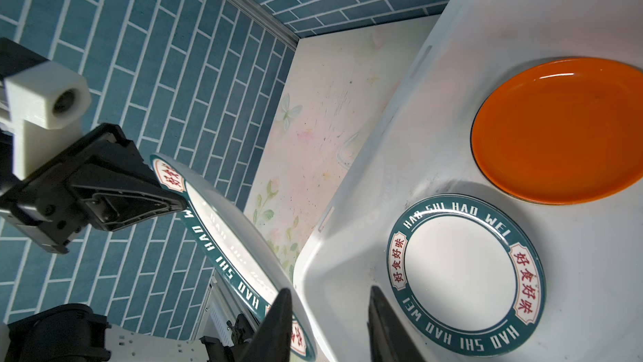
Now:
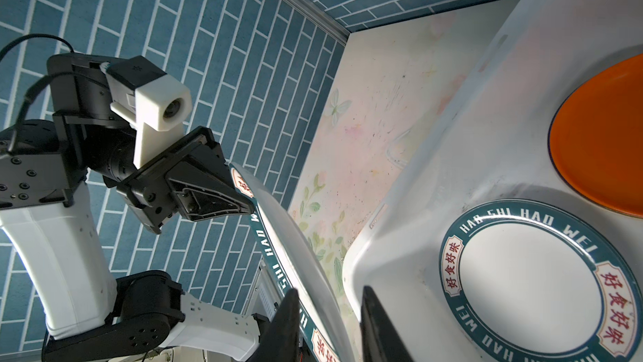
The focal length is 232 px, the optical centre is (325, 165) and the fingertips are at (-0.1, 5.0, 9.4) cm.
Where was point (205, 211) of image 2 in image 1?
[125, 216]
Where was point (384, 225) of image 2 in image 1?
[331, 227]
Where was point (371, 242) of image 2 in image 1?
[320, 245]
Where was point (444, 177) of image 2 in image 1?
[389, 177]
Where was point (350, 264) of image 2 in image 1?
[300, 270]
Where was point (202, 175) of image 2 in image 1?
[117, 176]
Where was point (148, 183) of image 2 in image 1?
[41, 194]
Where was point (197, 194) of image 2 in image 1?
[112, 198]
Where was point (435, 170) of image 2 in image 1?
[380, 171]
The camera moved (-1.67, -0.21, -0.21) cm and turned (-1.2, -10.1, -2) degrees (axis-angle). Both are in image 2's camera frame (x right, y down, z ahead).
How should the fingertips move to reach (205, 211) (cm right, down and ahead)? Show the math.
In image 1: (125, 216)
Lens distortion: small
Without the rotation = (125, 216) rotated by (1.2, 10.1, 2) degrees = (187, 200)
Shift in x = 187 - 205 = -18 px
Pixels from centre = 187 - 325 = -138 px
Depth = (focal length · move right - pixels from centre · move ahead) / shift = (232 · (-1.67) - (-138) · (-0.21)) / (-18) = (-387.44 - 28.98) / (-18) = -416.42 / (-18) = 23.1 cm
Right of the camera ≈ -12.0 cm
Down from the camera ≈ 4.2 cm
Offset = (right, down, depth) - fingertips = (-12.0, 4.2, 23.1) - (-0.1, 5.0, 9.4) = (-11.9, -0.8, 13.7) cm
Is that point where the fingertips would close? no
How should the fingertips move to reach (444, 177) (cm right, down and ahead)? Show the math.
In image 1: (389, 177)
Lens distortion: small
Without the rotation = (389, 177) rotated by (1.2, 10.1, 2) degrees = (435, 176)
Shift in x = 435 - 444 = -9 px, too small to triangulate
Estimated depth ≈ 29.1 cm
Right of the camera ≈ 15.0 cm
Down from the camera ≈ 1.3 cm
Offset = (right, down, depth) - fingertips = (15.0, 1.3, 29.1) - (-0.1, 5.0, 9.4) = (15.1, -3.7, 19.7) cm
Is that point where the fingertips would close? no
